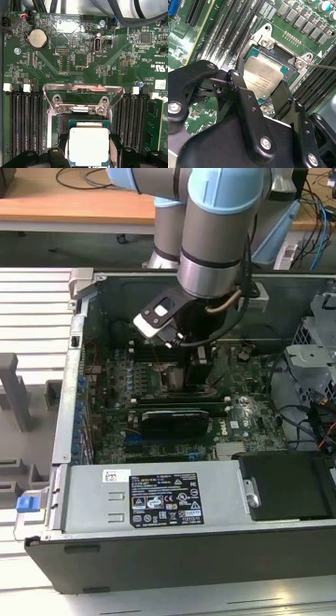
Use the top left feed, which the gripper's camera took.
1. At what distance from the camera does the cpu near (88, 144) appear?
about 14.3cm
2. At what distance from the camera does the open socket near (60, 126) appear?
about 16.2cm
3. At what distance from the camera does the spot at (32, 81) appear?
about 15.9cm
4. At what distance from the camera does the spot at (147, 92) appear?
about 14.9cm
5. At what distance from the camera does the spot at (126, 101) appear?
about 16.4cm
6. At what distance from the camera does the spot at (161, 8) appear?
about 17.6cm
